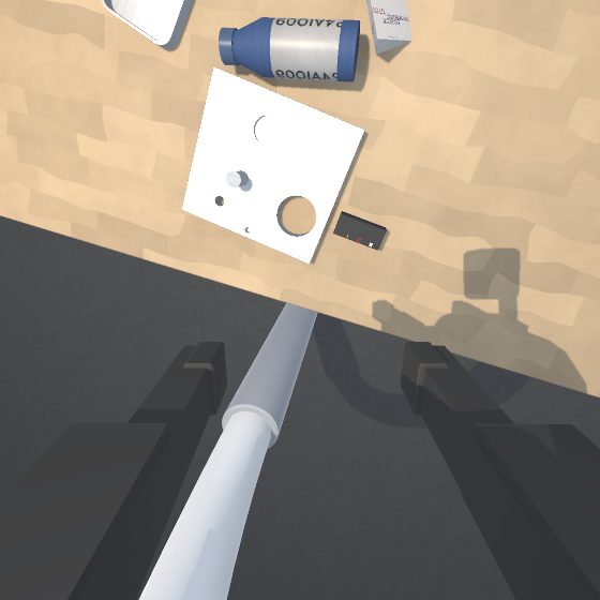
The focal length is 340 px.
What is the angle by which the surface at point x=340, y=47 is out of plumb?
approx. 84°

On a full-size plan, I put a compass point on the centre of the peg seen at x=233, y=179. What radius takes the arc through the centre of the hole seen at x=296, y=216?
approx. 75 mm

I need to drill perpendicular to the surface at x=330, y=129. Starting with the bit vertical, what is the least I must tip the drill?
approx. 0°

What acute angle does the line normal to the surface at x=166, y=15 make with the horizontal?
approx. 90°

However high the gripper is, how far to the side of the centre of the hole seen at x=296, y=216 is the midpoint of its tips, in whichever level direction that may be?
approx. 62 mm

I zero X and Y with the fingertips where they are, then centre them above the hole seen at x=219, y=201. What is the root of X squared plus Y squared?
approx. 155 mm

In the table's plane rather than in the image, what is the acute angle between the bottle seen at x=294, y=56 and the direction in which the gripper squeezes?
approx. 5°

